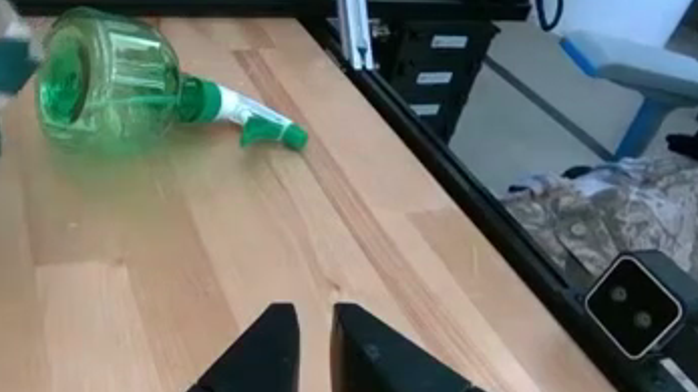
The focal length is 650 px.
<question>In terms of depth, which comes first from the camera: the spot at column 373, row 135 or the spot at column 586, row 384?</question>
<answer>the spot at column 586, row 384</answer>
<question>In terms of depth, which comes first from the camera: the spot at column 519, row 105 or the spot at column 425, row 236?</question>
<answer>the spot at column 425, row 236</answer>
<question>In terms of depth, which comes first from the camera: the spot at column 638, row 372 or the spot at column 513, row 45?</question>
<answer>the spot at column 638, row 372</answer>
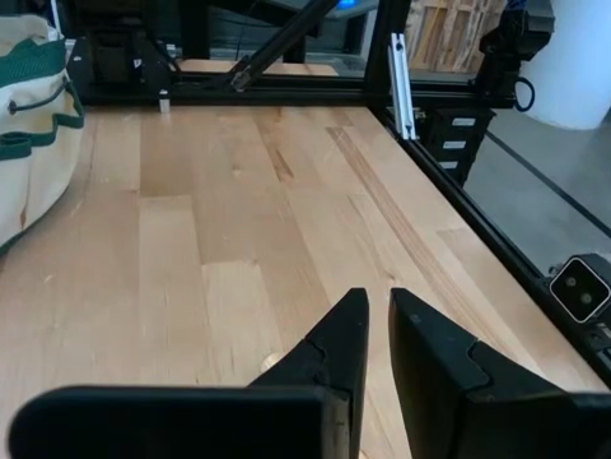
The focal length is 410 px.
<question>In terms of depth, which comes first from the camera: the spot at column 345, row 50 or the spot at column 1, row 277?</question>
<answer>the spot at column 1, row 277</answer>
<question>In terms of depth, which comes first from the camera: the spot at column 546, row 313 or the spot at column 345, row 56?</question>
<answer>the spot at column 546, row 313</answer>
<question>In terms of depth, which comes first from the camera: the spot at column 415, row 236 or the spot at column 199, row 304?</question>
<answer>the spot at column 199, row 304</answer>
